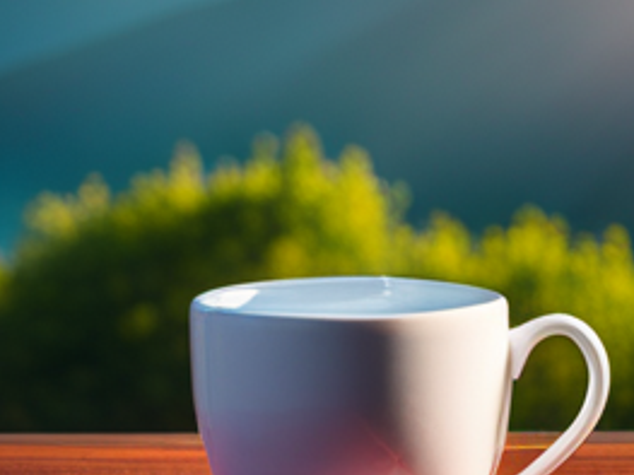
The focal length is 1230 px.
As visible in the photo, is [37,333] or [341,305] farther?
[37,333]

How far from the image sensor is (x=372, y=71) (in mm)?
42266

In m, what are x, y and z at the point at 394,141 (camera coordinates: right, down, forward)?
(2.52, -3.16, 40.20)

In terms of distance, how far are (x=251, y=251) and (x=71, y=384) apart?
275 cm

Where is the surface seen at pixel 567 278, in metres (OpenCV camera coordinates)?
(2.50, 0.41, 12.25)

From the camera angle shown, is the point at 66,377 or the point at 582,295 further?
the point at 66,377

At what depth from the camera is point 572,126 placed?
3803 centimetres

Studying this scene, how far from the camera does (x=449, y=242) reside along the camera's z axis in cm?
1348

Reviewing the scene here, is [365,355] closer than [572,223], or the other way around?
[365,355]

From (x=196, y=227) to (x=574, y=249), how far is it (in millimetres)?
4306

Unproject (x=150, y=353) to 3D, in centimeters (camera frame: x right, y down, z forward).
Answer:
(-191, 133, 1419)

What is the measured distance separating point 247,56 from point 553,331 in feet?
140

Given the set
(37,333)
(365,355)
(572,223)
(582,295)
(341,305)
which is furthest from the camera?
(572,223)

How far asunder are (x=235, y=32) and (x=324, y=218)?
97.3 ft

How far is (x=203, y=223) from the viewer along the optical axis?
557 inches

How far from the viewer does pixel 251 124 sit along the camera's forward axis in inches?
1539

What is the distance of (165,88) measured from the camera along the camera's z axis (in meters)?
40.4

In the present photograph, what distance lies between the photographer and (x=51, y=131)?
37113 millimetres

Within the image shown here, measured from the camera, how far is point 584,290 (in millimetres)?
12061

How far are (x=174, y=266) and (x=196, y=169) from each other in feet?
4.64

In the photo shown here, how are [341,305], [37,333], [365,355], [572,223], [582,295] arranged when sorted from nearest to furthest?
[365,355] → [341,305] → [582,295] → [37,333] → [572,223]

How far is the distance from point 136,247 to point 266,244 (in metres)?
1.51

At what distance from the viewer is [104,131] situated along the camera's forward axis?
126 feet
